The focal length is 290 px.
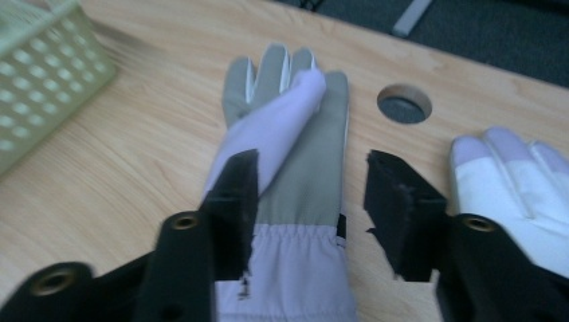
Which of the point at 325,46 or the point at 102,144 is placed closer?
the point at 102,144

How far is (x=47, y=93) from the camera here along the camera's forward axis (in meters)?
0.253

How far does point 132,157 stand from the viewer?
25.6 cm

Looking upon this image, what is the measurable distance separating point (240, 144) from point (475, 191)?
0.163 meters

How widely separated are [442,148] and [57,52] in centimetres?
33.6

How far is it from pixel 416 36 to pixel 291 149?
4.099 feet

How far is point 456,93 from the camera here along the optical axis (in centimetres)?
27.6

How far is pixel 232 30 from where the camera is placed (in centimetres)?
34.1

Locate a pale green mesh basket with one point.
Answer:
(32, 74)

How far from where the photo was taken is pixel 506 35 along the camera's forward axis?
1.209 metres

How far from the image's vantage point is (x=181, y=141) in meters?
0.263

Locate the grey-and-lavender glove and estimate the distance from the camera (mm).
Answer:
[295, 153], 219 mm

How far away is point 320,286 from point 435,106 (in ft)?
0.652

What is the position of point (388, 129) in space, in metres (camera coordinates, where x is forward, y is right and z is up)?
(0.259, 0.093, 0.028)

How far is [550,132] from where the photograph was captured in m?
0.249

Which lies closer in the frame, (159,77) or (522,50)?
(159,77)

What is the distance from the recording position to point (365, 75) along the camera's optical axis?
0.294 m

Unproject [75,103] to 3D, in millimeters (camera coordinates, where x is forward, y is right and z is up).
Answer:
(280, -201, 55)
